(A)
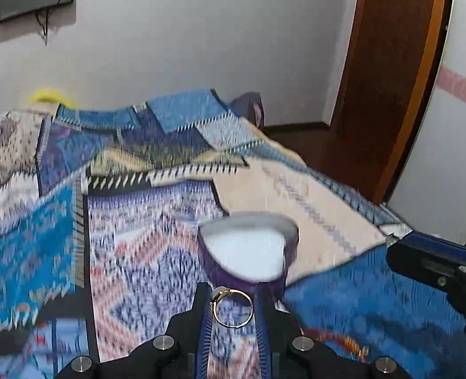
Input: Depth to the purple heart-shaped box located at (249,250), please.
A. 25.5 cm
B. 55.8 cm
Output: A
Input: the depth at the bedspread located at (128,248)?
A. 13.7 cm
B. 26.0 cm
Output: B
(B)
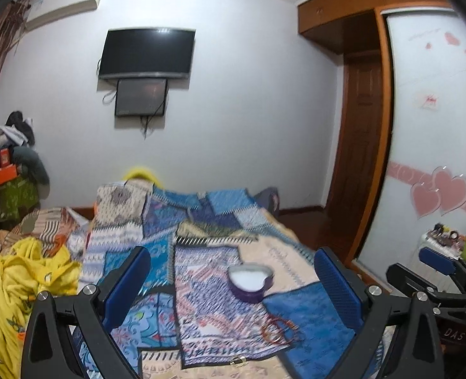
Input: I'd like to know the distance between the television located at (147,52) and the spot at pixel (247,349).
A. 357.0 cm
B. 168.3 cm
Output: B
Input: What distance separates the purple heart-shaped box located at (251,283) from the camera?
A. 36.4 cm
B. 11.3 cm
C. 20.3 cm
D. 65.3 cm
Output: A
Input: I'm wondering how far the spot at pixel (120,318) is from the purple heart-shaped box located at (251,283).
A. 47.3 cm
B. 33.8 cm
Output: B
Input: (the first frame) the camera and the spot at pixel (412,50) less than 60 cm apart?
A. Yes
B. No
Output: B
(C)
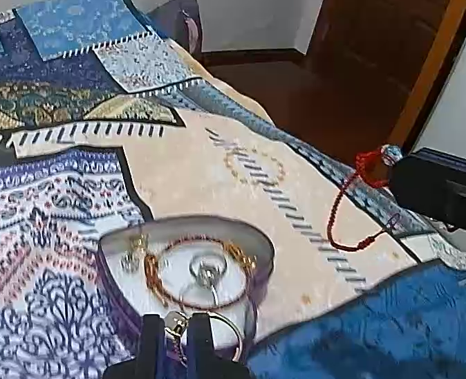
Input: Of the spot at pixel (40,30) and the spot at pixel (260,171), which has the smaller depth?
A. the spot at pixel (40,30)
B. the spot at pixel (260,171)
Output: B
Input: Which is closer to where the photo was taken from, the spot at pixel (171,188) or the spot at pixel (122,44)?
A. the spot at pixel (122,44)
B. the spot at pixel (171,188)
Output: B
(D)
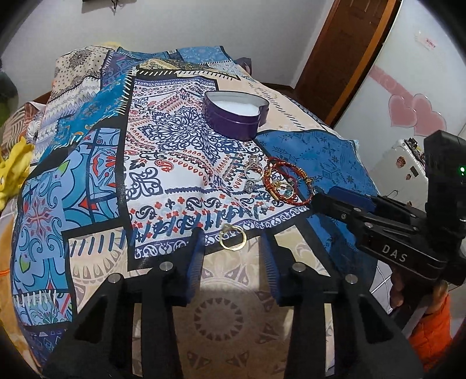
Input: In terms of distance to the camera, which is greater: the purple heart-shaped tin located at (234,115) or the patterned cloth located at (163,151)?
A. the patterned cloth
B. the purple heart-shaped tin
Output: B
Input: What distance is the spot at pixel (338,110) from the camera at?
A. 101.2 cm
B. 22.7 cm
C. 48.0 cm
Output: A
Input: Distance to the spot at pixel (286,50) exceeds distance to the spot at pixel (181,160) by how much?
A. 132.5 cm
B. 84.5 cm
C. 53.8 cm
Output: A
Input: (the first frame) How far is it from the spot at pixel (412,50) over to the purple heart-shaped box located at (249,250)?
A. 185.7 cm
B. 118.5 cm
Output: A
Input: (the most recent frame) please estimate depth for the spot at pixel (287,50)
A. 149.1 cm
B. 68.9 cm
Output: A
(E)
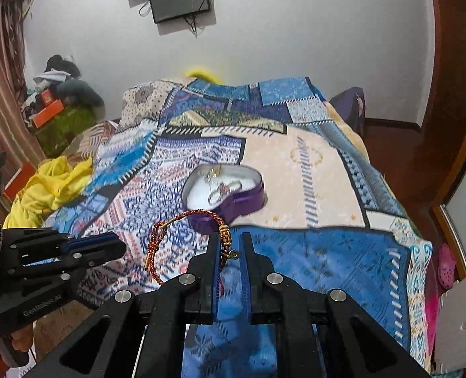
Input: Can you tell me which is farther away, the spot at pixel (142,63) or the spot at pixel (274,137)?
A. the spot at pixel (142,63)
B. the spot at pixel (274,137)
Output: A
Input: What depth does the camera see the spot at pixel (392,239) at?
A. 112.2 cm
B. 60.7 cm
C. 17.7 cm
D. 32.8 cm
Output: C
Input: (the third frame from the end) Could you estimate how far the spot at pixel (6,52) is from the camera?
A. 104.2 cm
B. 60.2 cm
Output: B
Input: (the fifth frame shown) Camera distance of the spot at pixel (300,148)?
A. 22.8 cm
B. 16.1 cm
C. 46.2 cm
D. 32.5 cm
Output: D
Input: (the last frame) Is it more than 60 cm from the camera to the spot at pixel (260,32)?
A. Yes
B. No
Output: A
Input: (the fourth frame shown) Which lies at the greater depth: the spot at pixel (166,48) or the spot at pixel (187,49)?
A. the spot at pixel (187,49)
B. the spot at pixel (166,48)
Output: B
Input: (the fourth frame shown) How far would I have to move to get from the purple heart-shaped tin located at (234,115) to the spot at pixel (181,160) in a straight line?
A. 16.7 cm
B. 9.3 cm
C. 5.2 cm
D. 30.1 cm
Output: B
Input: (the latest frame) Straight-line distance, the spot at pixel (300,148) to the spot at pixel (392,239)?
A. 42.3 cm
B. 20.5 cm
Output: B
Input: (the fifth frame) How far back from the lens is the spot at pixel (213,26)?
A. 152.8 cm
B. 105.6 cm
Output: B
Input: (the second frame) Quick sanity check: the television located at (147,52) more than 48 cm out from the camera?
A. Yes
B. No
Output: A
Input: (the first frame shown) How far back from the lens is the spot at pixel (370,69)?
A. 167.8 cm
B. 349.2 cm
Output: A
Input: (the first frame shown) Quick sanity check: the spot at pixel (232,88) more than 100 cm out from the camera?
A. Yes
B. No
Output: A
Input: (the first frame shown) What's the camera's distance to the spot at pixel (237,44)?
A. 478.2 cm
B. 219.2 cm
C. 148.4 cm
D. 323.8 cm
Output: C
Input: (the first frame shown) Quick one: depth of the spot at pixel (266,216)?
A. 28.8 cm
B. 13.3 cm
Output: A
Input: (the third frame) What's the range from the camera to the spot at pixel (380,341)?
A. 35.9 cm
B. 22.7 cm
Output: B
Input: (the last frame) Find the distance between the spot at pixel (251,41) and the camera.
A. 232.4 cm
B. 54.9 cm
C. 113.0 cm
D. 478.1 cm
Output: C
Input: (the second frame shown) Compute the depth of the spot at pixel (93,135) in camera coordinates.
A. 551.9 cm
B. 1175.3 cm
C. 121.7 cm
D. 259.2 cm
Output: C
